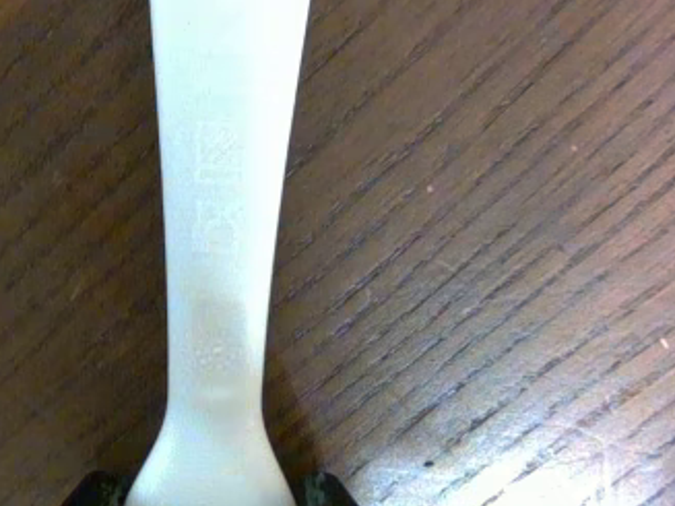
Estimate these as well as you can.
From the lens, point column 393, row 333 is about 9.3 cm away.
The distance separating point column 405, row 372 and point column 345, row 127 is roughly 3.4 cm.
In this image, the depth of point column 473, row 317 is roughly 9.4 cm.
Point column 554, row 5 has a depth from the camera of 8.7 cm.
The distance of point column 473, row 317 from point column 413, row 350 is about 0.9 cm.
